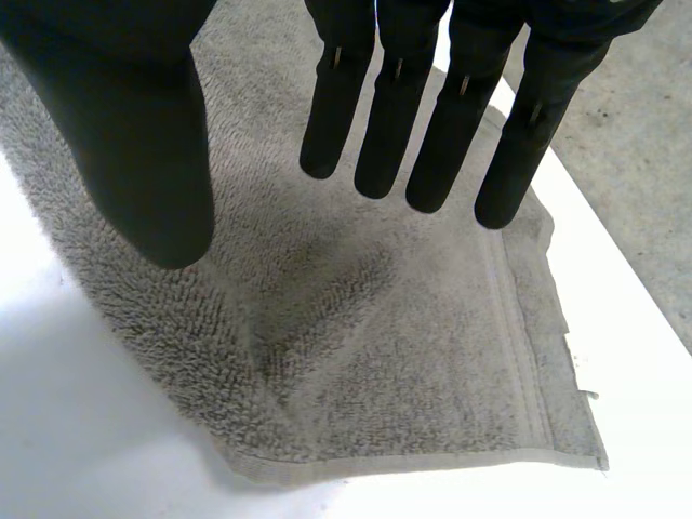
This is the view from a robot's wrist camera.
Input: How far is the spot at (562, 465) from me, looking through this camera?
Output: The depth is 0.273 meters.
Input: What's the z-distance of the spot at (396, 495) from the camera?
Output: Approximately 0.195 meters.
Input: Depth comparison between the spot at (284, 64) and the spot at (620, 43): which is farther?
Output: The spot at (620, 43) is the more distant one.
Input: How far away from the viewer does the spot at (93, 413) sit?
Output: The camera is 0.141 meters from the spot at (93, 413).
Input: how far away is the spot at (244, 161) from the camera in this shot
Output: Roughly 0.216 meters.
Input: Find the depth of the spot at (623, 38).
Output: 0.538 meters from the camera.
